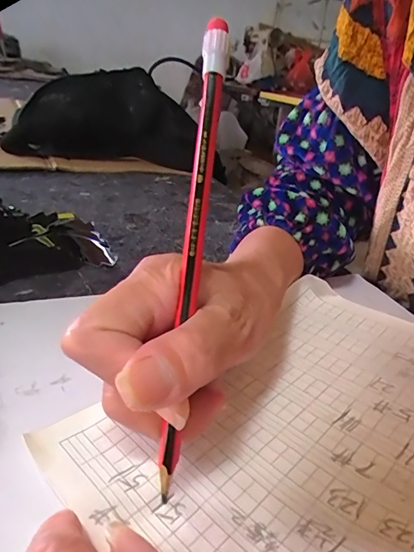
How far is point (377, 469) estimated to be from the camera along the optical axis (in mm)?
168

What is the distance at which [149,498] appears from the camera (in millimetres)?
153

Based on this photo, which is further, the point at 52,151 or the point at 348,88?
the point at 52,151

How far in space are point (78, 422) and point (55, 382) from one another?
0.031 m

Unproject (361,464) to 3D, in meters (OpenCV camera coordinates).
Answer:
(0.062, 0.075, 0.170)

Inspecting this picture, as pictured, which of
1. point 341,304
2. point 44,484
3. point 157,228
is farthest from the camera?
point 157,228

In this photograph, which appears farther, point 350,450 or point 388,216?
point 388,216

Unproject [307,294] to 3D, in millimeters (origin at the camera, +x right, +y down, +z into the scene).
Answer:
(67, 12, 282)

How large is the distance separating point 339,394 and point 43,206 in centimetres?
33.3

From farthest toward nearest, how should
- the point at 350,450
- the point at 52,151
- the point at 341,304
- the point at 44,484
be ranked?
the point at 52,151, the point at 341,304, the point at 350,450, the point at 44,484

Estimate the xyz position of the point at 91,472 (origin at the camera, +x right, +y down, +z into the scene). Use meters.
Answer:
(-0.043, 0.073, 0.159)

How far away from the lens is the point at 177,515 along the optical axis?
149 millimetres

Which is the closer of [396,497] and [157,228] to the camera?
[396,497]

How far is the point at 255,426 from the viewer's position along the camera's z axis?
0.607 ft

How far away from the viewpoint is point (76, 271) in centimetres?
30.4

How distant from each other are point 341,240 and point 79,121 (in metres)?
0.401

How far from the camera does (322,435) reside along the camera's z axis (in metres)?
0.182

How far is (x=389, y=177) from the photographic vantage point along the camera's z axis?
0.284 meters

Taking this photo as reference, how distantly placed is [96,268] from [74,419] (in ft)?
0.491

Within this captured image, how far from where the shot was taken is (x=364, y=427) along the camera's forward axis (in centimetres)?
18.7

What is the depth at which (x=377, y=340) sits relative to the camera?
0.244 m

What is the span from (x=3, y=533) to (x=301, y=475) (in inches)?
4.21

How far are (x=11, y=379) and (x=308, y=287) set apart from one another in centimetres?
18.5
